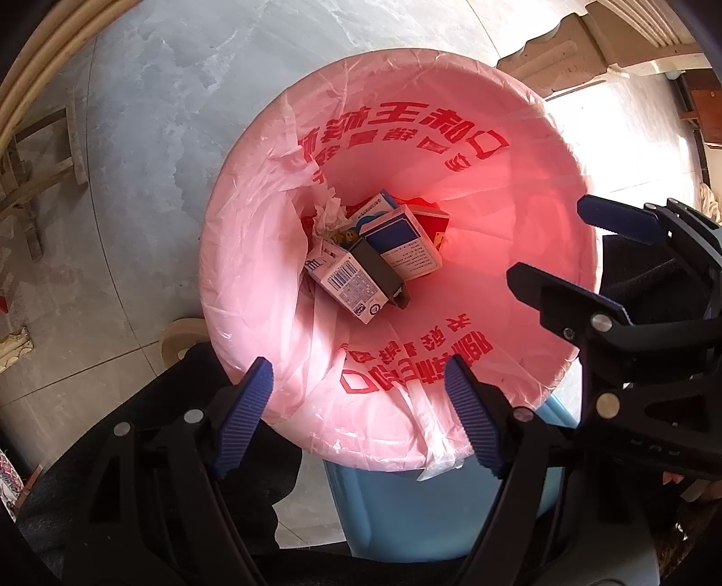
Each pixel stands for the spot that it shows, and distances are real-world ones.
* **Euclidean distance point (500, 135) to point (433, 334):** 206 mm
* **point (554, 355) distance from point (252, 145):** 239 mm
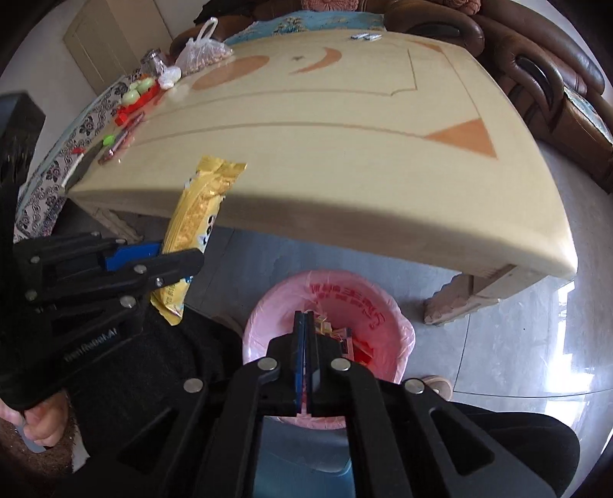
* **Euclidean distance point (370, 115) to point (325, 314):** 410 mm
* **point (130, 375) distance from point (373, 224):** 296 mm
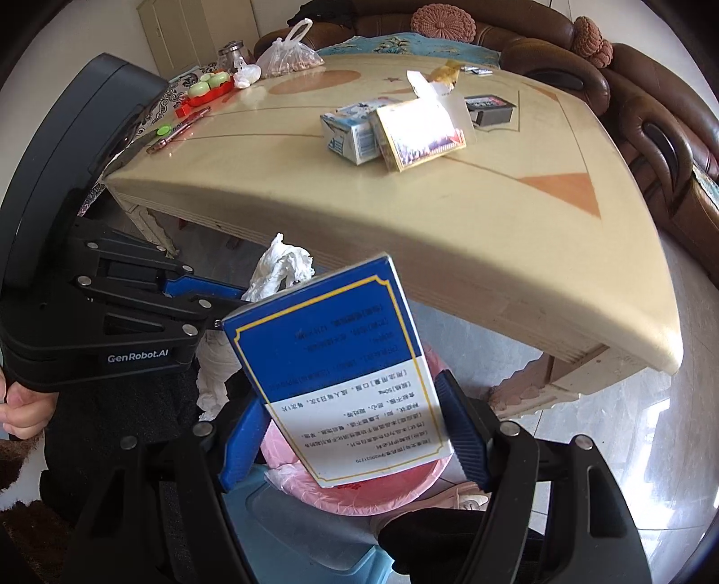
* **Euclidean distance point (452, 102) to point (406, 106):** 64 mm
* **point (412, 236) distance from point (299, 291):** 135 mm
